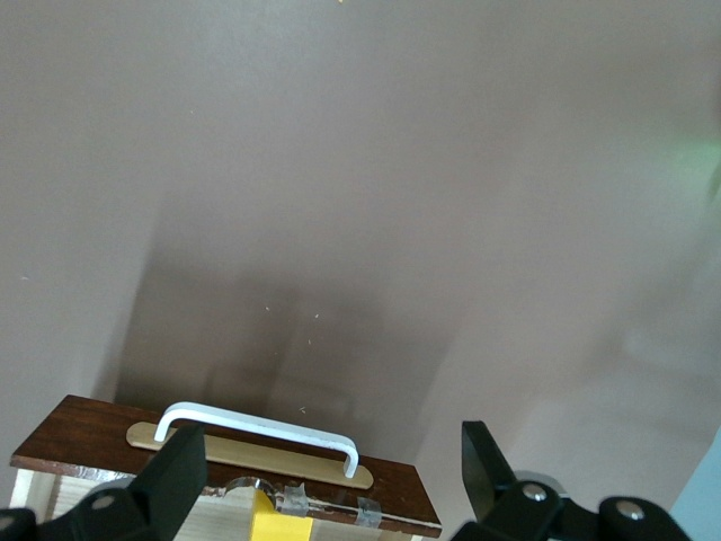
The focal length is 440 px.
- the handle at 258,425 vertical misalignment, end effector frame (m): down 0.082
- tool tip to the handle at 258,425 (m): 0.204
